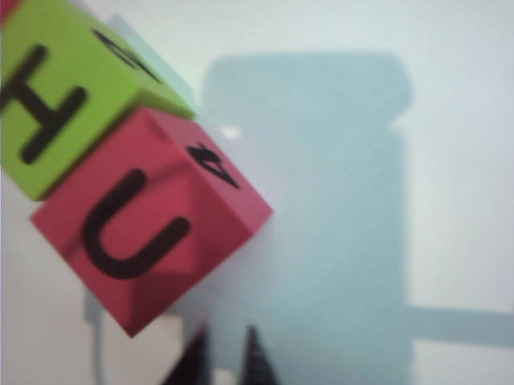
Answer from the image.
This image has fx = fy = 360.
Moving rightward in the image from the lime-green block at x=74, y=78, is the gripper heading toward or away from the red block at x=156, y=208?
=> toward
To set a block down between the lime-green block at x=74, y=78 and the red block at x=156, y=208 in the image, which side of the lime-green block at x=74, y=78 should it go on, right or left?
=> right
